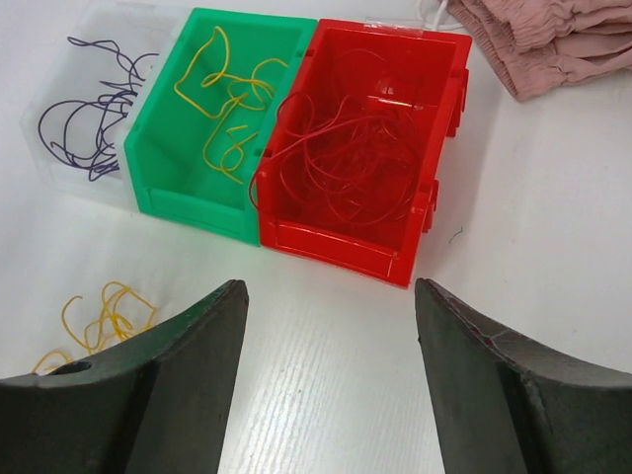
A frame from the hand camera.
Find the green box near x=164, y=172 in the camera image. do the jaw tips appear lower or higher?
Lower
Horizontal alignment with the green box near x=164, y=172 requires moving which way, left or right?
left
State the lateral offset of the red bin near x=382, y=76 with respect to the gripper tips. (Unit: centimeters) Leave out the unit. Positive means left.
-4.3
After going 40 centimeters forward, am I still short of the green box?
Nope
